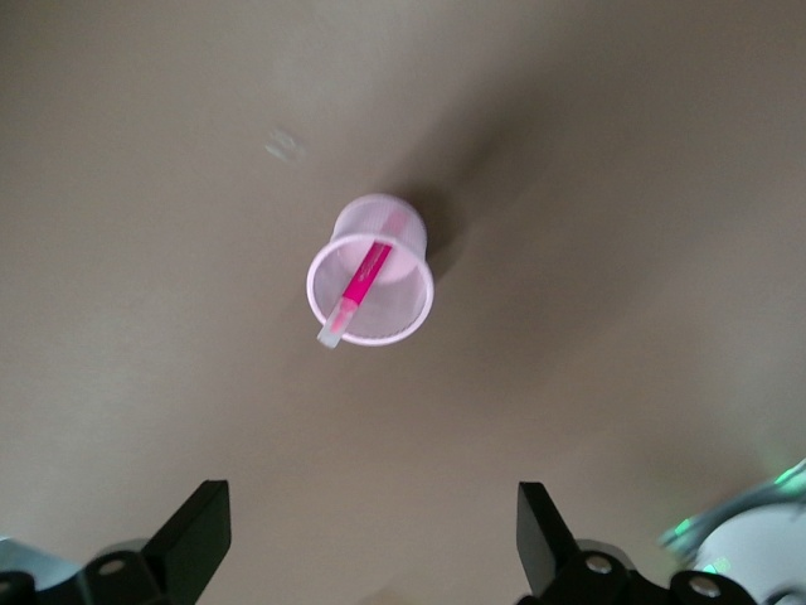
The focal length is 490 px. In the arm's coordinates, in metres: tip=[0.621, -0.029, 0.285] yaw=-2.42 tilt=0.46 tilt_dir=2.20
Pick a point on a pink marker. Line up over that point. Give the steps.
Pink marker: at (362, 280)
Going straight down, the gripper lands at: (403, 244)
Error right in the picture ≈ -0.031 m
Error up in the picture ≈ -0.030 m
Picture right, in the arm's axes = (cos(yaw), sin(yaw)) = (cos(-2.42), sin(-2.42)) = (-0.751, -0.661)
Picture up, in the arm's axes = (-sin(yaw), cos(yaw)) = (0.661, -0.751)
Move = error right × picture right + error up × picture up = -0.031 × (-0.751, -0.661) + (-0.030) × (0.661, -0.751) = (0.003, 0.043) m
Target = tip + move = (0.621, -0.029) + (0.003, 0.043) = (0.624, 0.014) m
Distance to move = √(0.003² + 0.043²) = 0.043 m
Lined up before moving (within 0.02 m)? 0.043 ≥ 0.02, so no
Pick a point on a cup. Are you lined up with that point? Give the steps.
Cup: at (399, 316)
Going straight down, the gripper lands at: (403, 244)
Error right in the picture ≈ -0.006 m
Error up in the picture ≈ -0.075 m
Picture right, in the arm's axes = (cos(yaw), sin(yaw)) = (cos(-2.42), sin(-2.42)) = (-0.751, -0.661)
Picture up, in the arm's axes = (-sin(yaw), cos(yaw)) = (0.661, -0.751)
Move = error right × picture right + error up × picture up = -0.006 × (-0.751, -0.661) + (-0.075) × (0.661, -0.751) = (-0.045, 0.060) m
Target = tip + move = (0.621, -0.029) + (-0.045, 0.060) = (0.576, 0.031) m
Distance to move = √((-0.045)² + 0.060²) = 0.075 m
Lined up (within 0.02 m)? 0.075 ≥ 0.02, so no
